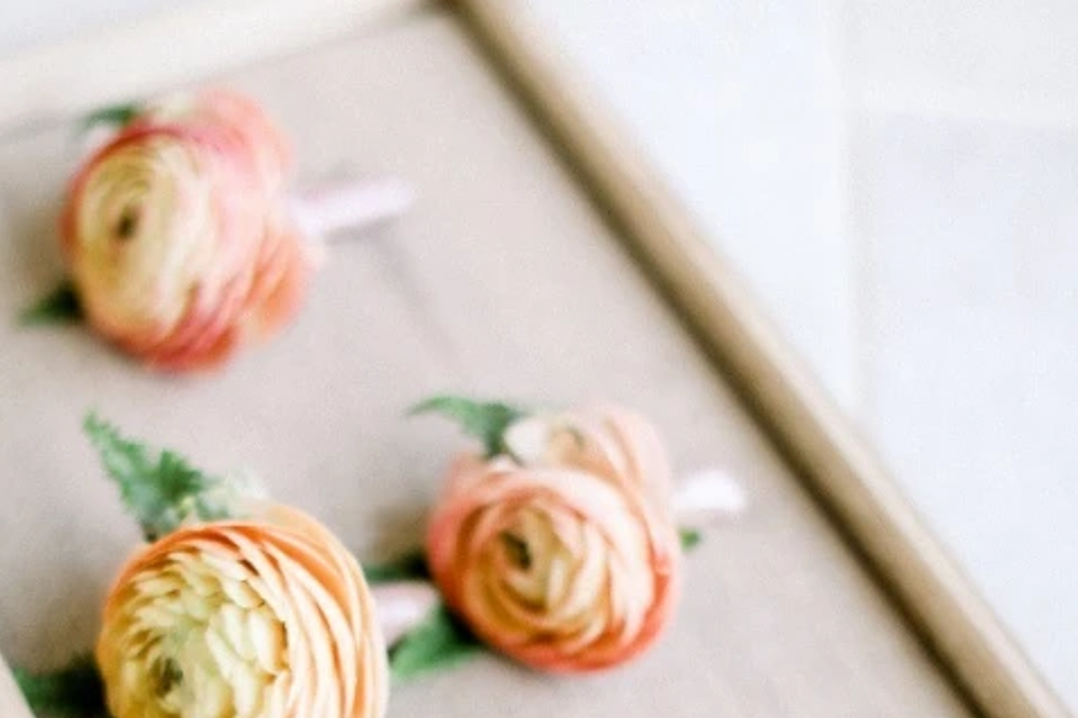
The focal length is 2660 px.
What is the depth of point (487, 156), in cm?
57.4
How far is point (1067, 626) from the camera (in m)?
0.556
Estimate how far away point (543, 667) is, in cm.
50.6
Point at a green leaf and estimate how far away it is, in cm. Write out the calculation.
Position in the image: (150, 479)
Edges: (84, 425), (213, 520)
Size in pixels = sqrt((213 - 84)^2 + (520 - 425)^2) = 160 px
Physical size: about 3.0 cm
Depth = focal length * physical size / size in pixels = 2660 * 3.0 / 160 = 49.9 cm
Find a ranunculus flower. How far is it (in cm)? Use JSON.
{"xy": [247, 664], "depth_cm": 45.3}
